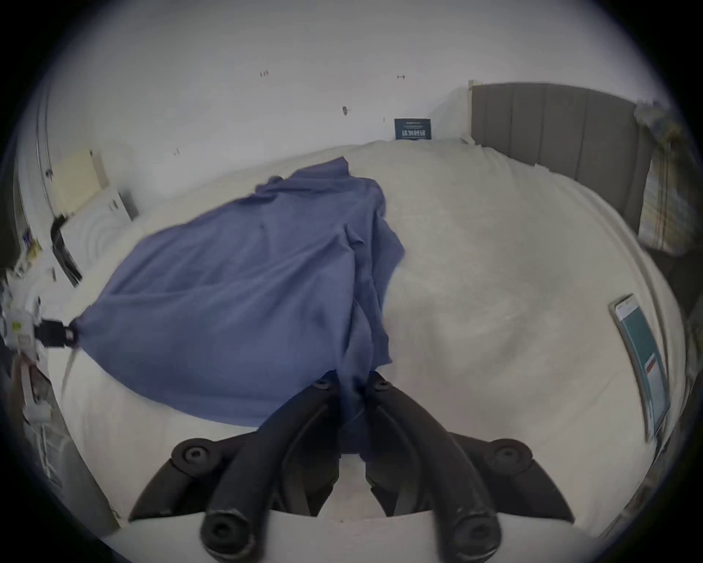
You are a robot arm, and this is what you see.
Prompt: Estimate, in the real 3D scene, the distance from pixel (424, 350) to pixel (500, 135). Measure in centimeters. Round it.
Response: about 82 centimeters

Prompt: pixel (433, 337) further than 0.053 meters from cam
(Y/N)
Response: Y

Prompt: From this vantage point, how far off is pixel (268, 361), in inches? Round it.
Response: about 5 inches

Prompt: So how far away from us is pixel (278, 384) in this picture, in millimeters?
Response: about 118 millimeters

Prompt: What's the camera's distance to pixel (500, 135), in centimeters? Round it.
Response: about 49 centimeters

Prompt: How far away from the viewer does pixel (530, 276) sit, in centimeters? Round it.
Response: about 14 centimeters

